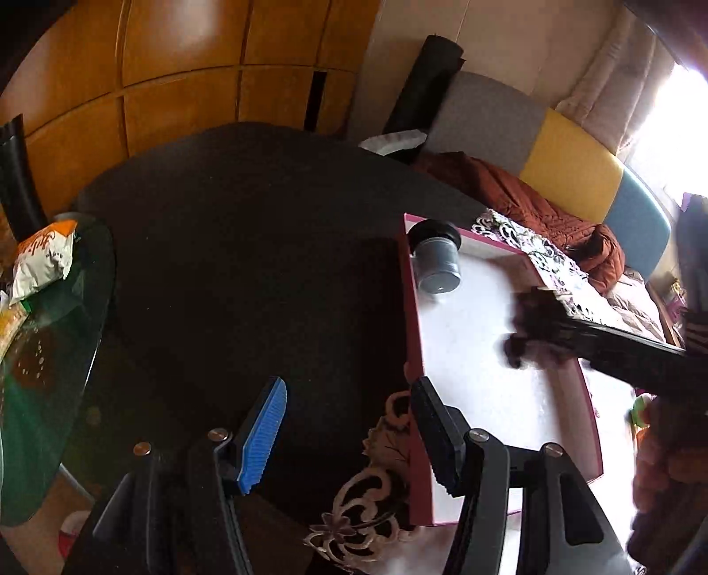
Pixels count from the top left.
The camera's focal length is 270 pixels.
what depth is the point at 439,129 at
32.4 inches
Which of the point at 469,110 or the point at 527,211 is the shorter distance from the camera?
the point at 527,211
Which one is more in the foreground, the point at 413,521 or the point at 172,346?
the point at 413,521
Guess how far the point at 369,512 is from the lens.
5.3 inches
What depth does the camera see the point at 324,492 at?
5.5 inches
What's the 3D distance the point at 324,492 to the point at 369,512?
1.2 inches
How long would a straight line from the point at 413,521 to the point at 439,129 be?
43.7 inches
